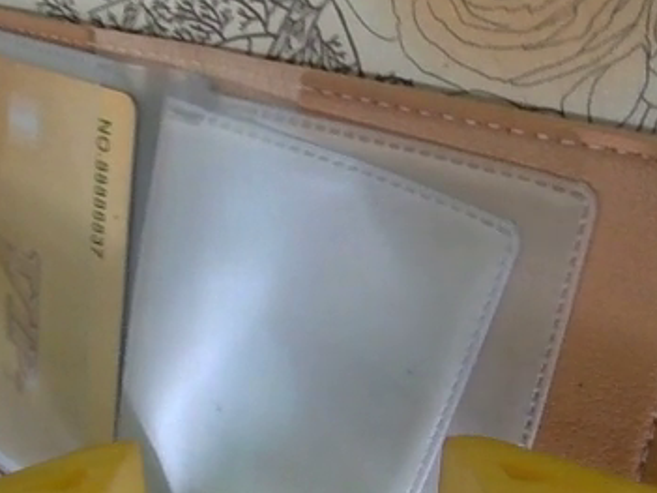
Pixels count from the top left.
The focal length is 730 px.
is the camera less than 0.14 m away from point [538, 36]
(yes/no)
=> Yes.
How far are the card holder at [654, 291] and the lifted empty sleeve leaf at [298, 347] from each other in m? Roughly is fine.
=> As the crow flies, the card holder at [654, 291] to the lifted empty sleeve leaf at [298, 347] is 0.05 m.
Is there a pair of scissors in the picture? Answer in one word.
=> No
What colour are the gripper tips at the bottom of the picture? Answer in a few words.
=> Bright yellow
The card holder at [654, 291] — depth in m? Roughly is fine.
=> The camera sees the card holder at [654, 291] at a depth of 0.09 m.
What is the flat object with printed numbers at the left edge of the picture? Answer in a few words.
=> A gold-coloured card
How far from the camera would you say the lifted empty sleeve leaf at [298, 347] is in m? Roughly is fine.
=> The range from the camera to the lifted empty sleeve leaf at [298, 347] is 0.12 m.
